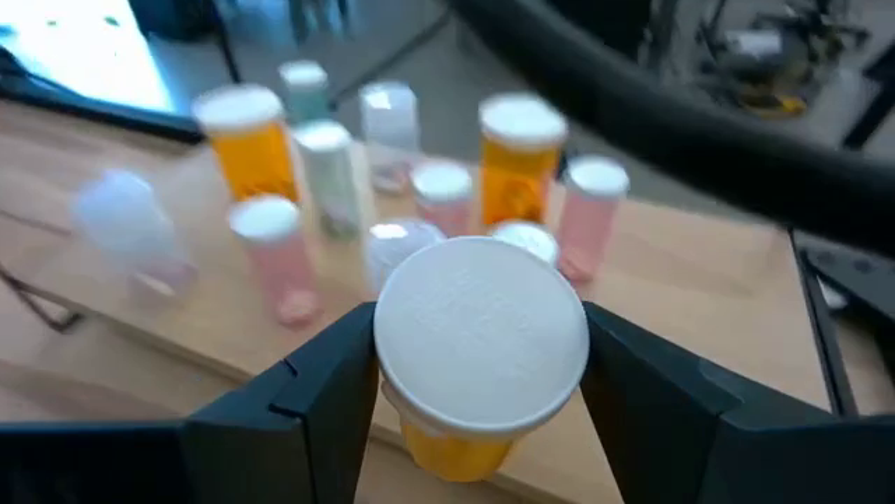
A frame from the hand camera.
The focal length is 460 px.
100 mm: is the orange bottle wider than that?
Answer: No.
